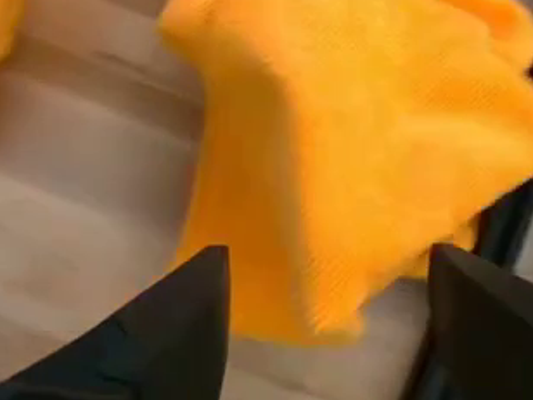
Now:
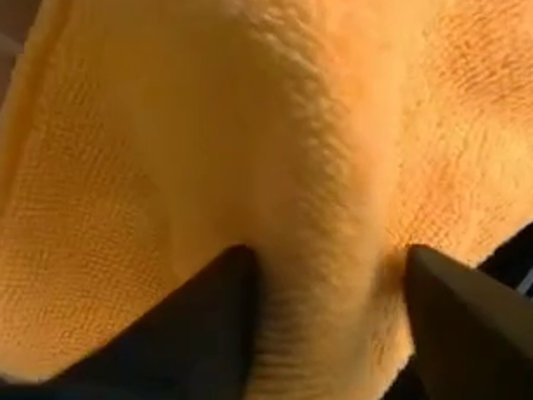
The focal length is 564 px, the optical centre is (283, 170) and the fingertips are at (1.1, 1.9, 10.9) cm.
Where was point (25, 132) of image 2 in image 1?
[204, 178]
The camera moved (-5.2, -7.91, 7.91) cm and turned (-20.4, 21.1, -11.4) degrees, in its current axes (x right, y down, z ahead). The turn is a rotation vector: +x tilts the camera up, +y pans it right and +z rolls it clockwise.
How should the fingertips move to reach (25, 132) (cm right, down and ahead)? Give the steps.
Same point in image 1: (204, 178)
Lens distortion: small
With the camera's turn undone = (204, 178) rotated by (20.4, -21.1, 11.4) degrees = (-24, -90)
Parallax in y = -90 - 132 = -222 px
Pixels from centre = -90 - 170 = -260 px
Depth = (focal length * move down - pixels from centre * move ahead) / parallax = (564 * (-7.91) - (-260) * 7.91) / (-222) = (-4461.24 - (-2056.6)) / (-222) = -2404.64 / (-222) = 10.8 cm
Right of the camera = (x - centre x) * depth / focal length = (25 - 283) * 10.8 / 564 = -4.9 cm
Down from the camera = (y - centre y) * depth / focal length = (132 - 170) * 10.8 / 564 = -0.7 cm
Offset = (right, down, depth) - fingertips = (-4.9, -0.7, 10.8) - (1.1, 1.9, 10.9) = (-6.0, -2.6, -0.1) cm
Between the fingers? no
